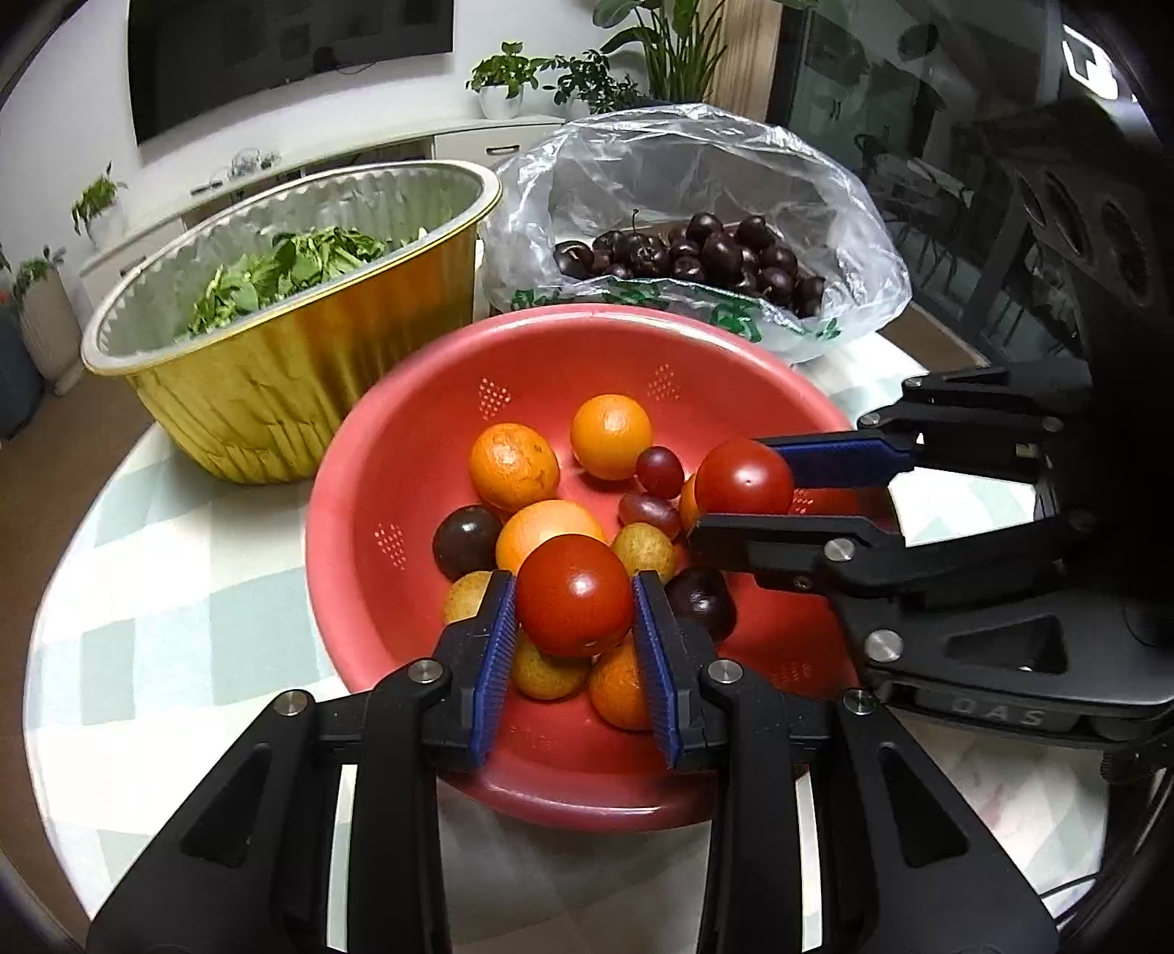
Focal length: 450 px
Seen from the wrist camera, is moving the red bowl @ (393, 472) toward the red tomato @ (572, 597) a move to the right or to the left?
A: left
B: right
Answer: B
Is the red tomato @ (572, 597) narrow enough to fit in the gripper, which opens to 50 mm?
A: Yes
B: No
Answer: A
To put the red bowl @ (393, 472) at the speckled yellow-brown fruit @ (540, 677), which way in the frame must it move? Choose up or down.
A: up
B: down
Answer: B
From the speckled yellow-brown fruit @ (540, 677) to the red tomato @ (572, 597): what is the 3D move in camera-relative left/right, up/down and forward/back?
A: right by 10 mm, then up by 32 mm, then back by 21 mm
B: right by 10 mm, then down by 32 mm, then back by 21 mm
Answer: A
